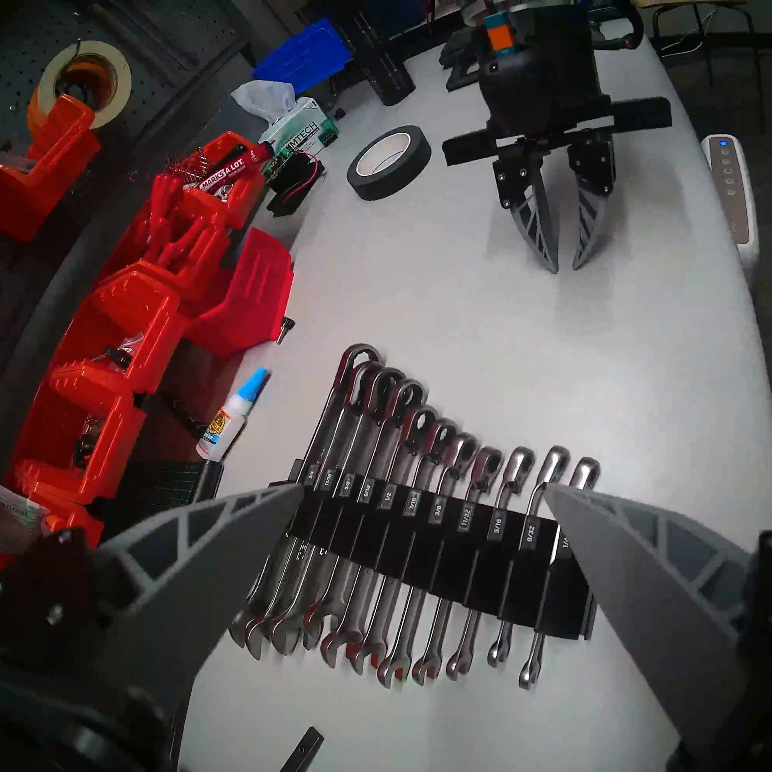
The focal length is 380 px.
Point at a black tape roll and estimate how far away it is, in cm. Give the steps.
Pixel: (393, 159)
Endpoints: (354, 189), (425, 137)
Size in pixels = √((425 - 354)² + (189 - 137)²) = 88 px
True size ≈ 10.4 cm
Distance = focal length · true size / size in pixels = 380 · 10.4 / 88 = 44.9 cm
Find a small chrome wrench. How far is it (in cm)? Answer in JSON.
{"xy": [555, 462], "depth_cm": 21.1}
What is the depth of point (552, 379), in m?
0.248
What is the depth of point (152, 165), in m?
0.475
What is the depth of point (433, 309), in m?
0.326
